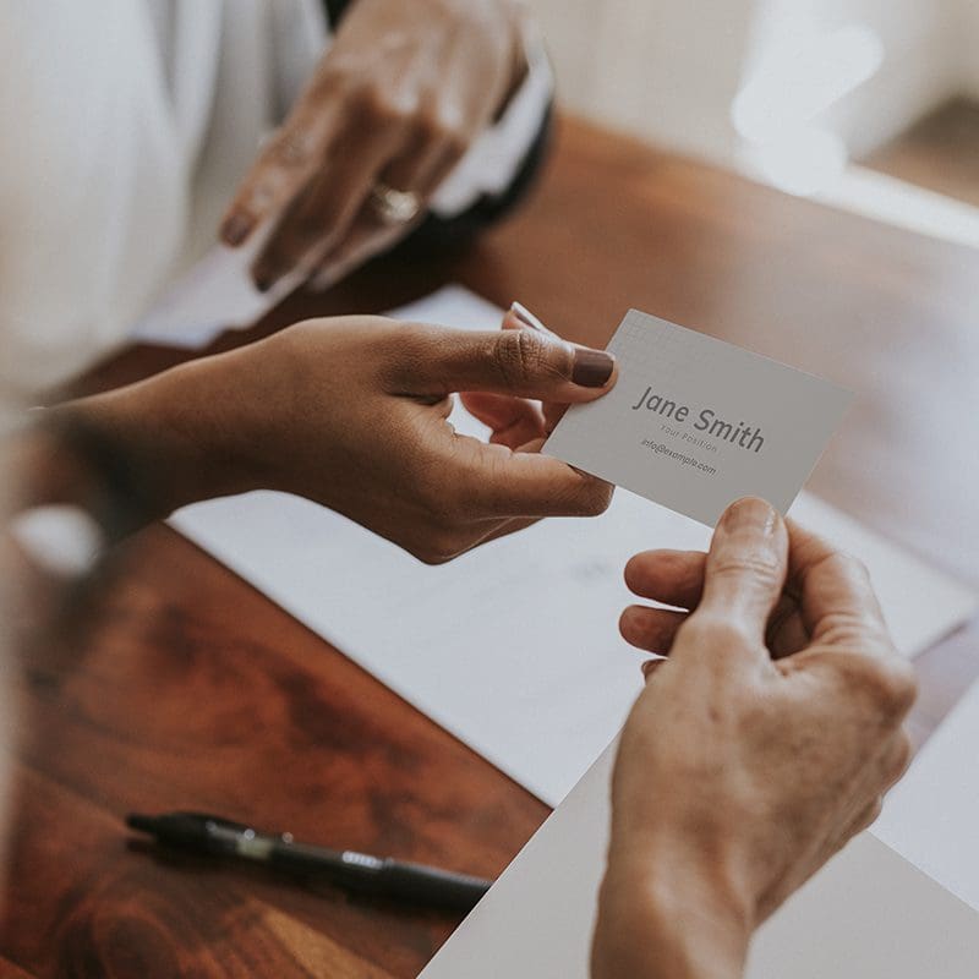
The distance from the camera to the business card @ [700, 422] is 570 millimetres.
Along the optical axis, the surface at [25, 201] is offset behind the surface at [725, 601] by 347 millimetres.
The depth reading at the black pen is 616 millimetres.
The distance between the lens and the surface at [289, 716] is 671 millimetres.
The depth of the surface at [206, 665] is 689 millimetres.
